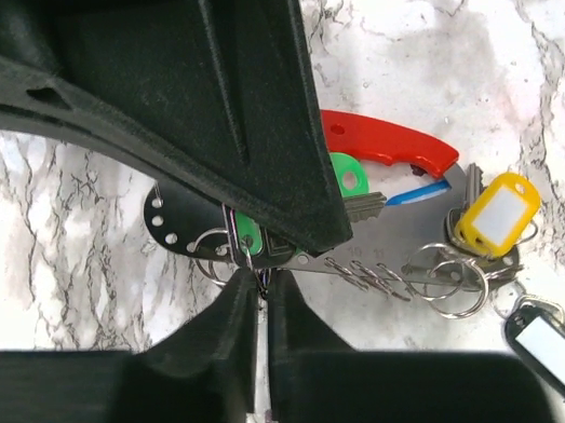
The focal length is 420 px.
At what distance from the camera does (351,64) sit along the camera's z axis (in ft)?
0.754

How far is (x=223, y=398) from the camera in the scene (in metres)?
0.065

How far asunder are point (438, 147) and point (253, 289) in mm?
122

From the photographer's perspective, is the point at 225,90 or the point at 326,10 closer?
the point at 225,90

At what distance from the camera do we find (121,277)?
218 millimetres

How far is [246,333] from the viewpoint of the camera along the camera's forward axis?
9.8 centimetres

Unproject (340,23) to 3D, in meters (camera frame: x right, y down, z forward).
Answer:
(0.033, -0.105, 0.238)

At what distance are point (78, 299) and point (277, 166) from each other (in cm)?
16.0

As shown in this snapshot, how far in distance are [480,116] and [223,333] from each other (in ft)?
0.590

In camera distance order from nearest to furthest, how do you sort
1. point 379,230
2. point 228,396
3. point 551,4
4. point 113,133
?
point 228,396 < point 113,133 < point 379,230 < point 551,4

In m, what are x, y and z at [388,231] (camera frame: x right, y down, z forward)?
(0.048, 0.009, 0.192)

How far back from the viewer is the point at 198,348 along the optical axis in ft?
0.264

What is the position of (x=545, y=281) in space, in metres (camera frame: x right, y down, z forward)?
(0.116, 0.031, 0.184)

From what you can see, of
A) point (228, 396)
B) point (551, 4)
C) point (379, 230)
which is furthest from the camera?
point (551, 4)

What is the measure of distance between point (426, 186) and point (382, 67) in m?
0.070

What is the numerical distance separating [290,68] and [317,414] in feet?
0.324

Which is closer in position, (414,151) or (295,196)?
(295,196)

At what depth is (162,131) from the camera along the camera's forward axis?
0.338 ft

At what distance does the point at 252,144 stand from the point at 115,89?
35 mm

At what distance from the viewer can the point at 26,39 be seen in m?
0.086

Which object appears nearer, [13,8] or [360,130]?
[13,8]

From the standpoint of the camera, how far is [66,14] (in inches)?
3.80

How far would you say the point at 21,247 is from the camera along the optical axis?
23.4cm
